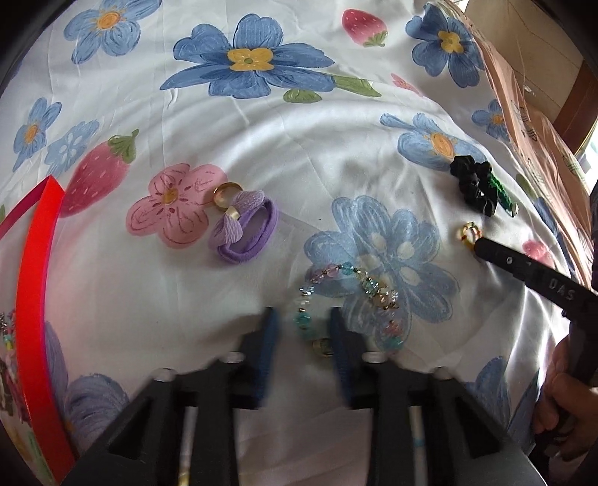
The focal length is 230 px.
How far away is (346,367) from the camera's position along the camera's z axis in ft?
0.256

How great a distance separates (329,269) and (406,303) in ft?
0.181

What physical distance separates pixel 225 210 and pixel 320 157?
0.299 feet

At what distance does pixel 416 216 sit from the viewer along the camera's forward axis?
0.169m

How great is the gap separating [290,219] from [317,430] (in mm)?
127

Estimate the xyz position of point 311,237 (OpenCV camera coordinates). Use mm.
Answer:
(6, -12, 148)

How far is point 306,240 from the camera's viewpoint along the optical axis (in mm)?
146

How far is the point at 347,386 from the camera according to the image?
0.235 ft

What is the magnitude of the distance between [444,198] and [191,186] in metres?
0.221

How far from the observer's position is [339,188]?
6.69 inches

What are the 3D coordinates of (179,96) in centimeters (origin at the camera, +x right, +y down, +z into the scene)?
(-16.3, -21.0, 21.6)

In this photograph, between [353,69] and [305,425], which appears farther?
[353,69]

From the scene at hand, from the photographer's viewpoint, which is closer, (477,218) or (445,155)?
(477,218)

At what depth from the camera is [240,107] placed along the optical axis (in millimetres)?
210

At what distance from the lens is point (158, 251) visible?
13.1cm

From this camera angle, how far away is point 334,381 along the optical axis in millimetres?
106

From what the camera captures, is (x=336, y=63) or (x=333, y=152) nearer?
(x=333, y=152)

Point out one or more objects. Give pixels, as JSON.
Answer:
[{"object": "beaded bracelet", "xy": [370, 288]}, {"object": "red tray", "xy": [37, 280]}, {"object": "brown cardboard box", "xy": [526, 40]}, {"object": "purple bow hair tie", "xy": [247, 232]}, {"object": "gold ring", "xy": [224, 194]}]
